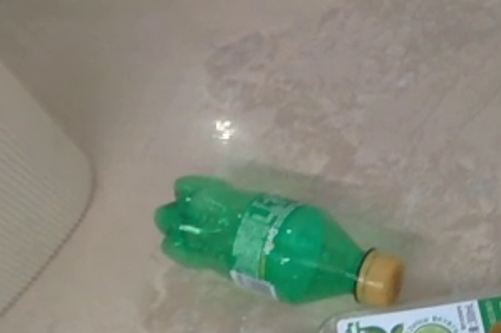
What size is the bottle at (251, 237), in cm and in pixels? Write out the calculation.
True span ≈ 16.2 cm
Opposite edges: (159, 207), (399, 287)
Apparent span = sqrt((399 - 159)^2 + (287 - 207)^2) = 253 px
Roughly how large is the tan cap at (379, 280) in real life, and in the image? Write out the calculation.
True span ≈ 2.8 cm
Opposite edges: (372, 302), (388, 255)
Apparent span = sqrt((388 - 372)^2 + (302 - 255)^2) = 50 px
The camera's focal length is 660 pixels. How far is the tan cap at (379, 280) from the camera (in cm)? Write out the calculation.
Depth = focal length * true span / apparent span = 660 * 2.8 / 50 = 37.0 cm
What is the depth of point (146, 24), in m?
0.649
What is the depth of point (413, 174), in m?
0.440
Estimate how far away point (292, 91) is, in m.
0.523
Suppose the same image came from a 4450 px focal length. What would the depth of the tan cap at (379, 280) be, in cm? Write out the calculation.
Depth = focal length * true span / apparent span = 4450 * 2.8 / 50 = 249.2 cm
